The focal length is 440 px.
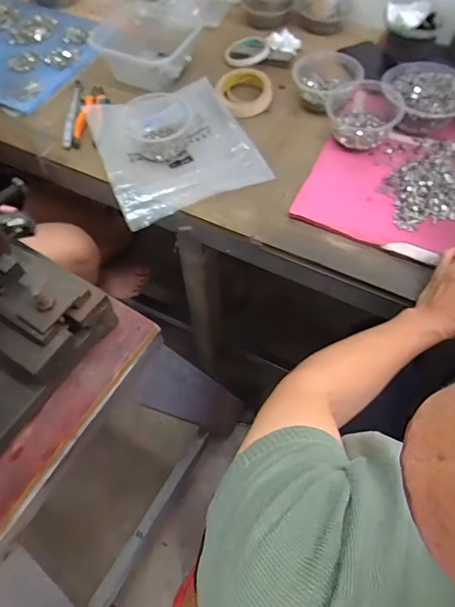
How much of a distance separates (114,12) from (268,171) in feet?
1.720

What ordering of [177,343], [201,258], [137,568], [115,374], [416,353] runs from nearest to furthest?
[416,353] < [115,374] < [201,258] < [137,568] < [177,343]

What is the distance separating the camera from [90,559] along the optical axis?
3.431 feet

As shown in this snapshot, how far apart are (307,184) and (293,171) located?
0.206 feet

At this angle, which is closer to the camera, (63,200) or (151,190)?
(151,190)

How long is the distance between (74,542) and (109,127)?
92.6cm

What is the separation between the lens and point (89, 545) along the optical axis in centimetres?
105.7

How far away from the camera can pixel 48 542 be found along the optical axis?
1.023m

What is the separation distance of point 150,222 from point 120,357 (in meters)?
0.196

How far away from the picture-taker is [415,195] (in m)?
0.633

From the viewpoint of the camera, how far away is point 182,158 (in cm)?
69.3

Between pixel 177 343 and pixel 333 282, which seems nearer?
pixel 333 282

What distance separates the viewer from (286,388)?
0.395 m

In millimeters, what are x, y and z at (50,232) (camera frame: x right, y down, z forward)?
(-326, -132, 785)

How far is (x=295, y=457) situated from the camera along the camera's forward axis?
0.856 ft

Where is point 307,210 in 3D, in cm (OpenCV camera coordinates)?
(11.4, -13.4, 61.8)

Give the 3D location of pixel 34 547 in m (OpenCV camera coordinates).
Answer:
(-0.433, 0.543, 1.009)

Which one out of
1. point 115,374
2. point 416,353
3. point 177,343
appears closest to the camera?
point 416,353

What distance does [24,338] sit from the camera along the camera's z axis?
0.511 m

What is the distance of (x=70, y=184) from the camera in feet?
2.413

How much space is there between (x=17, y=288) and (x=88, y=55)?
539 mm

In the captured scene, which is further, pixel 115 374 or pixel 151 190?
pixel 151 190

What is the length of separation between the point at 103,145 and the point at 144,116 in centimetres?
9.4
